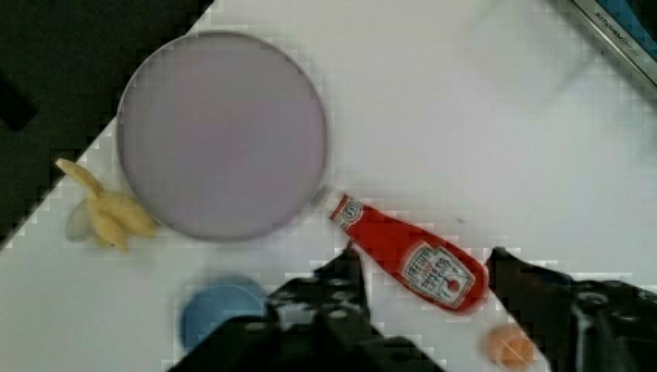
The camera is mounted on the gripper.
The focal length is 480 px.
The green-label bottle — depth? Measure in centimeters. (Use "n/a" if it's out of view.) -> n/a
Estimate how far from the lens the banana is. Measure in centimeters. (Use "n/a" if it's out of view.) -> Close to 53.5 cm.
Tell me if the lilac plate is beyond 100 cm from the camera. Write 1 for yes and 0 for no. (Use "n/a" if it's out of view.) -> 0
